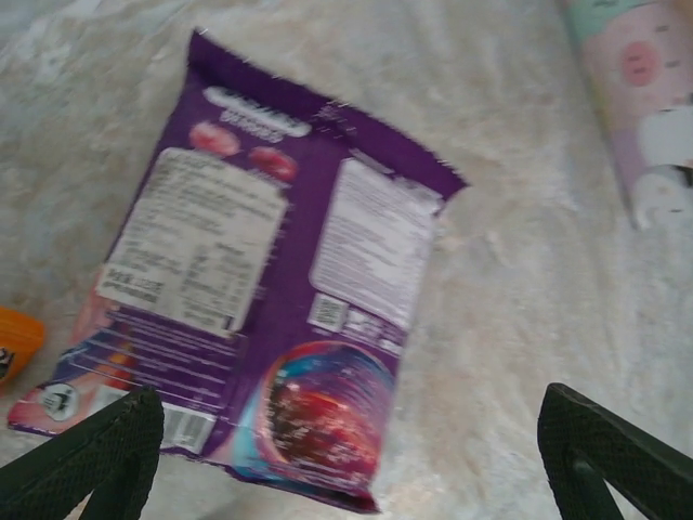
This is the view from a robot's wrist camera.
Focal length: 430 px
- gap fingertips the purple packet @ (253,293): 6.7 centimetres.
